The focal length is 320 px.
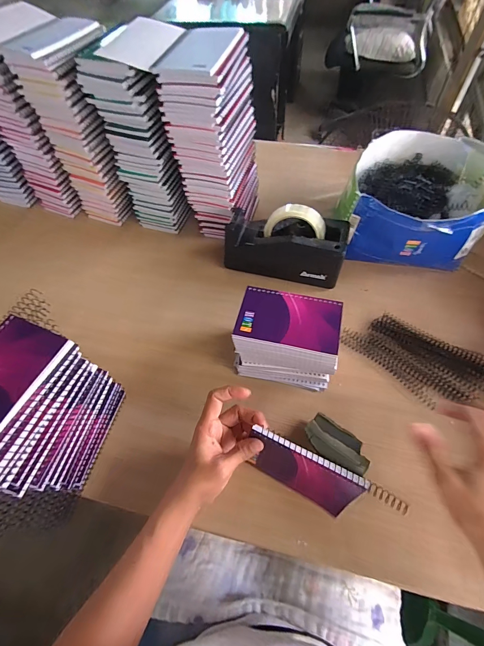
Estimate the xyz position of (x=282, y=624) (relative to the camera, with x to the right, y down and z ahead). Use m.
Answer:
(0.056, 0.415, 0.434)

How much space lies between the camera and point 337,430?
398 millimetres

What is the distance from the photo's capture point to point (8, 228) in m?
0.706

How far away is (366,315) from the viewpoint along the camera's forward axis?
1.707ft

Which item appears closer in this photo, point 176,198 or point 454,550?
point 454,550

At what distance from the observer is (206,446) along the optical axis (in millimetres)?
339

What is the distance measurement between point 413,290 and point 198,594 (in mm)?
593

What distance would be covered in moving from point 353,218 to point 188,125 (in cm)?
28.7

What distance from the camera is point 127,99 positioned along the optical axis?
1.461ft

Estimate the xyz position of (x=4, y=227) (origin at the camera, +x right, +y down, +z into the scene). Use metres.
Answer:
(-0.535, -0.214, 0.708)

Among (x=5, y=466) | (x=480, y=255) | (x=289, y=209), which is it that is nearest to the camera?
(x=5, y=466)

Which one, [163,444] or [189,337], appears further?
[189,337]

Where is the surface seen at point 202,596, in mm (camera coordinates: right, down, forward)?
(-56, 391, 451)

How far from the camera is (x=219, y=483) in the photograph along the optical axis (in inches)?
12.84

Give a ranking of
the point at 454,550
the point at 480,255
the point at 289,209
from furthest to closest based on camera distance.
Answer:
the point at 480,255, the point at 289,209, the point at 454,550

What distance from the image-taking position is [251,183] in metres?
0.642

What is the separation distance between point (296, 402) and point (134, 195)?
48.9cm

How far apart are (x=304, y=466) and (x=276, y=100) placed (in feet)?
7.697

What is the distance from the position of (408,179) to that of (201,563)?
714 millimetres

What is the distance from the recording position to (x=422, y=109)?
1.987 m

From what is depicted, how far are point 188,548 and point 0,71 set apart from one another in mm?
802

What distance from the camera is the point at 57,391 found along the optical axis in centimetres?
30.6
